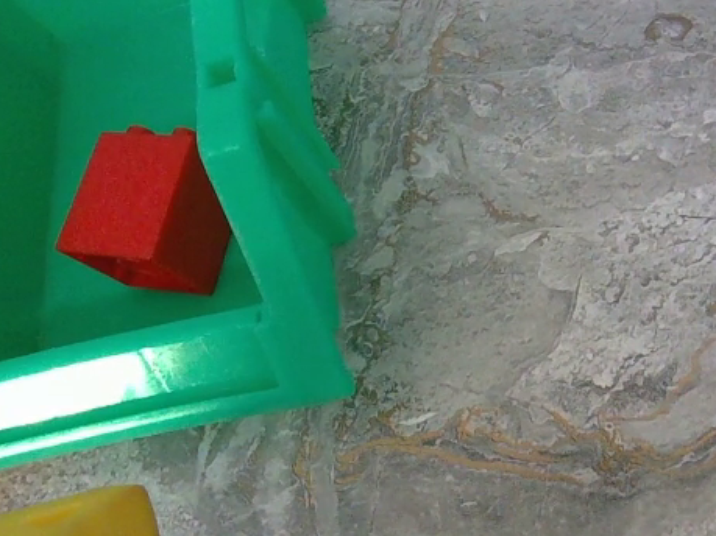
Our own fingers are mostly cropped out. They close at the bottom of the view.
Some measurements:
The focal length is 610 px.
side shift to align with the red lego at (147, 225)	left: 3.3 inches
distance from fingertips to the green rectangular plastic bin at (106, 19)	9.3 inches
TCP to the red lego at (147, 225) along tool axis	3.4 inches
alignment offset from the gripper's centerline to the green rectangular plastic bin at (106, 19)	left: 5.2 inches, up: 2.5 inches
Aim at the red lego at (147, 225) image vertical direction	up
